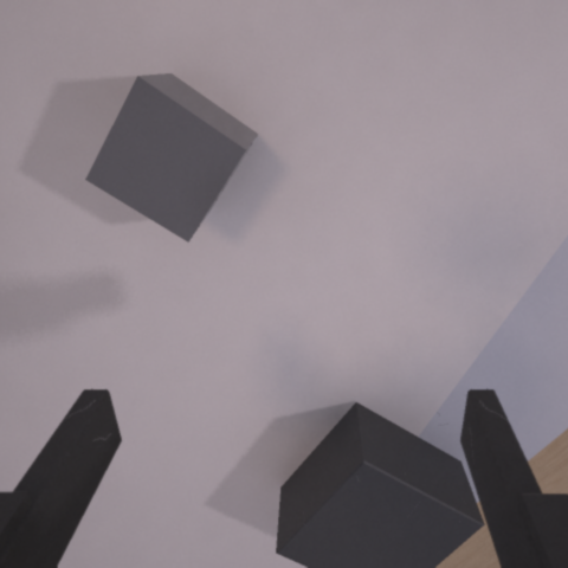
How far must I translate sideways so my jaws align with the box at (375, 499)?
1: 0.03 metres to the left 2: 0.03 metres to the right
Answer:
2
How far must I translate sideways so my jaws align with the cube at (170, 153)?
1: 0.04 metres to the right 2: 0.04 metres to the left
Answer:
2
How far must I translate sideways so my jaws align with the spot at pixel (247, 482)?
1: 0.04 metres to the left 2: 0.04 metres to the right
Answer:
1
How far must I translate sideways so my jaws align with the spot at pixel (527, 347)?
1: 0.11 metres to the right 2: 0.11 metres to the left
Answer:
1
